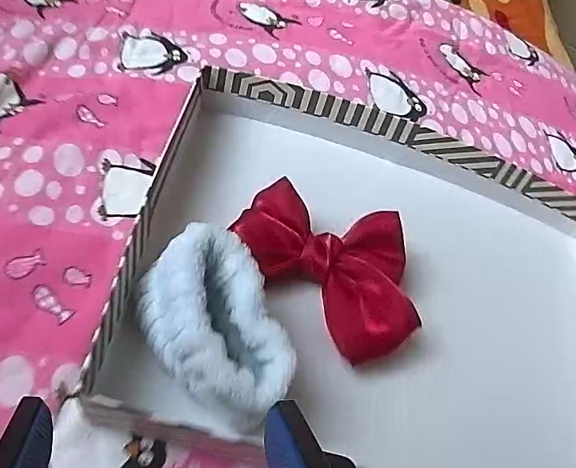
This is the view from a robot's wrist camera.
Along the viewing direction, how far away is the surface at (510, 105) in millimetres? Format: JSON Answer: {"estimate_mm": 434}
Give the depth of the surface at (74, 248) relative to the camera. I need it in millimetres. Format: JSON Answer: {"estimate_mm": 233}
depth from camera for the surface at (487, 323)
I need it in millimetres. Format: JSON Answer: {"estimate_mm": 281}
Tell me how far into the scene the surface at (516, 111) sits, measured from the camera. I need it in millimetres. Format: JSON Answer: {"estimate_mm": 432}
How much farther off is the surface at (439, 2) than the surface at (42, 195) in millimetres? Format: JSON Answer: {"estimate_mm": 213}
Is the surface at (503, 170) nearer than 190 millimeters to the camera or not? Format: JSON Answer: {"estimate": false}
